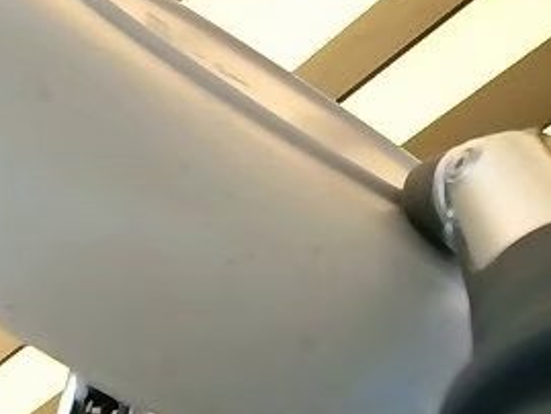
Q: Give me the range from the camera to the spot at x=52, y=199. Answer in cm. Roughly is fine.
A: It's roughly 9 centimetres from the lens.
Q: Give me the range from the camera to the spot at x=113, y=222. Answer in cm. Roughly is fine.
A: It's roughly 9 centimetres from the lens.
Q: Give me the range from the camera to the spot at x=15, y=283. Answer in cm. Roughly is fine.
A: It's roughly 9 centimetres from the lens.
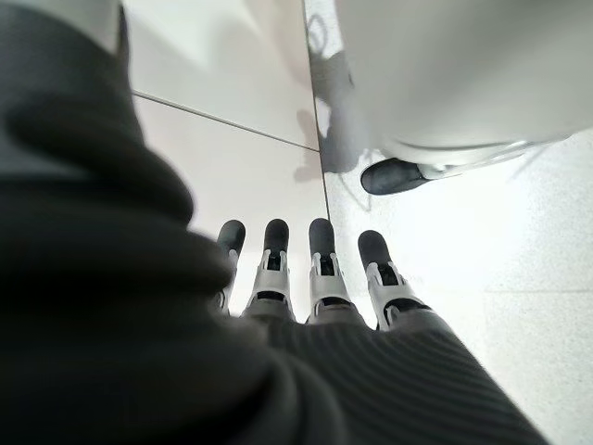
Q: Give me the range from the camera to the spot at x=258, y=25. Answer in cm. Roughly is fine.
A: It's roughly 35 centimetres from the lens.
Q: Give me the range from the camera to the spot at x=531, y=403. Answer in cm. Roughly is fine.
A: It's roughly 48 centimetres from the lens.
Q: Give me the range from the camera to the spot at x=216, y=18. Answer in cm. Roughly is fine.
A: It's roughly 27 centimetres from the lens.
